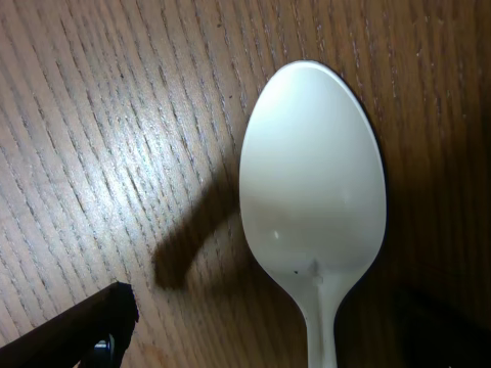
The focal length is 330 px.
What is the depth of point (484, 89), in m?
0.08
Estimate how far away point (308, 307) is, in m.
0.10
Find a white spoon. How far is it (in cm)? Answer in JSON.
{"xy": [313, 209], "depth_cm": 9.0}
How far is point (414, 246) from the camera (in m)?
0.09
